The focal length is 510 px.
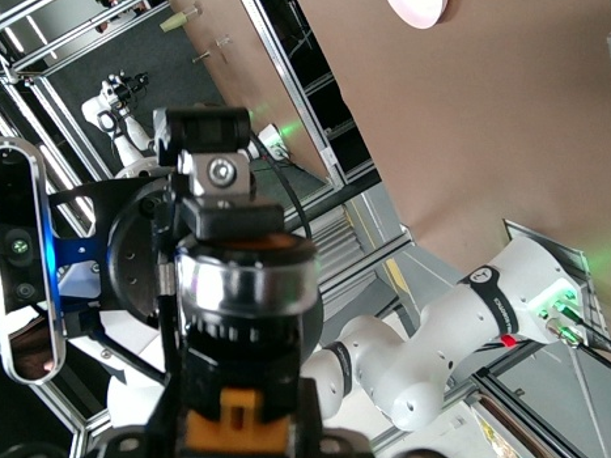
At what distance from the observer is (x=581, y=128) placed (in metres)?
0.659

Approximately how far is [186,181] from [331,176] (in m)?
2.010

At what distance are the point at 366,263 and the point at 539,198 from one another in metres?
0.787

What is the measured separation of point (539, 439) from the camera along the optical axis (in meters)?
1.568

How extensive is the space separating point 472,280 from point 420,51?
415mm

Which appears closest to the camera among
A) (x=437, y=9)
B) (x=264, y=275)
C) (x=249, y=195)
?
(x=264, y=275)

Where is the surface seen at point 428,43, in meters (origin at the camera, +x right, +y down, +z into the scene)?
(0.210, -0.318, 0.874)

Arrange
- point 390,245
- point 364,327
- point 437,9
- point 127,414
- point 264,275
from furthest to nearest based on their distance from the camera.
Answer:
point 390,245
point 364,327
point 437,9
point 127,414
point 264,275

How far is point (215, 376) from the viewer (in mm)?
120

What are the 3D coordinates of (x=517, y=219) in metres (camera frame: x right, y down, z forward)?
(0.382, -0.018, 0.935)

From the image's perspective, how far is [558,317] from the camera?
2.889 feet

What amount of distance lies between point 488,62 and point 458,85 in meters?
0.110

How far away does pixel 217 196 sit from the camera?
13.7 centimetres

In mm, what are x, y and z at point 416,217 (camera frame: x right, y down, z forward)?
(310, -31, 1438)

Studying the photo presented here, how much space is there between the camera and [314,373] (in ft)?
2.624

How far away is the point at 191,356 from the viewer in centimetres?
12.2

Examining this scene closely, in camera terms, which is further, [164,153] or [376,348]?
[376,348]

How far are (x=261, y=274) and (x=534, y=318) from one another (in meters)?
0.861

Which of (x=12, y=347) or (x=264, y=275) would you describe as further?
(x=12, y=347)

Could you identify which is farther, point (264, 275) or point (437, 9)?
point (437, 9)

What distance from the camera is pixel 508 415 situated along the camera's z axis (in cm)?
171.4

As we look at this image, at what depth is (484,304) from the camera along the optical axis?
2.791 feet

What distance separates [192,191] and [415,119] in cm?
101.2
